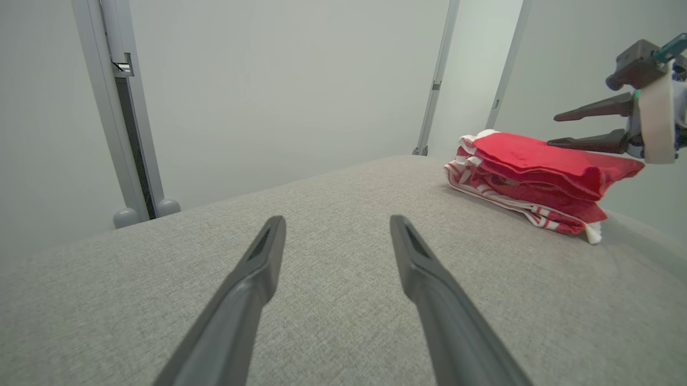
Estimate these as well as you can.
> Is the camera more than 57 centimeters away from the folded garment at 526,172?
no
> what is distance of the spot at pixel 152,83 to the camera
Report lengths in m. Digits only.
0.442
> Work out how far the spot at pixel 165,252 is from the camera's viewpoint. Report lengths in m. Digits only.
0.205
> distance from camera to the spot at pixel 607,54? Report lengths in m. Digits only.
0.656
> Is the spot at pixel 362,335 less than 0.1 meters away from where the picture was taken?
no
